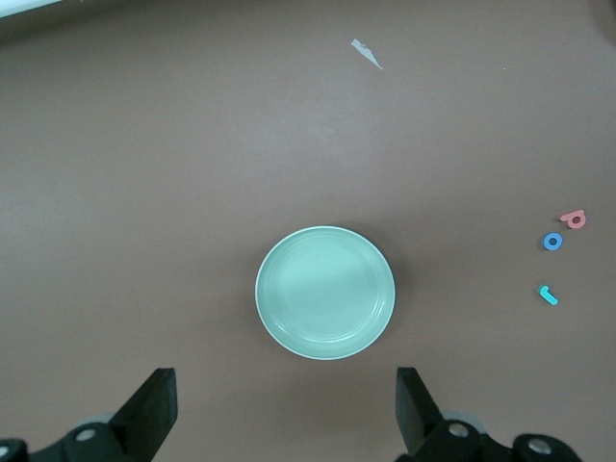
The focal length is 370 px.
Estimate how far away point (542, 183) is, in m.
0.512
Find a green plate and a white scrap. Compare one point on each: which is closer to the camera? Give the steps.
Green plate: at (323, 289), depth ≈ 54.8 cm
White scrap: at (360, 47), depth ≈ 49.7 cm
Depths: 49.7 < 54.8
Closer to the camera: white scrap
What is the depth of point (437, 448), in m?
0.098
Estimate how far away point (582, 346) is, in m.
0.547
